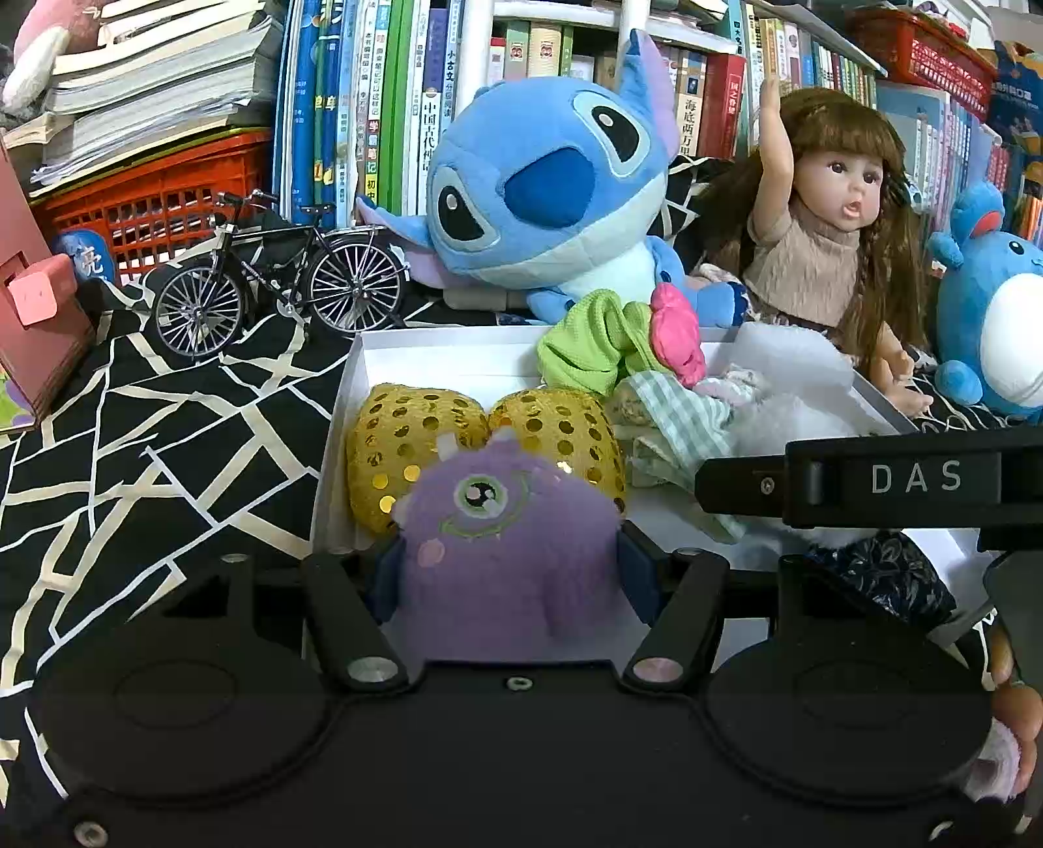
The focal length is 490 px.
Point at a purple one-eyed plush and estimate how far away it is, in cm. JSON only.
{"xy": [509, 542], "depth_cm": 12.2}
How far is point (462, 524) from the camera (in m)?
0.126
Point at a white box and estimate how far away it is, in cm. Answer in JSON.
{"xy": [418, 346], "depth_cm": 24.7}
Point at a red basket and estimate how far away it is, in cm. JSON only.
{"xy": [157, 203], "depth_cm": 26.3}
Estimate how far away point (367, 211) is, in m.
0.300
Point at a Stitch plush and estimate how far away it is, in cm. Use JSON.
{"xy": [555, 177], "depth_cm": 22.2}
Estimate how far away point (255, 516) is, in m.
0.178
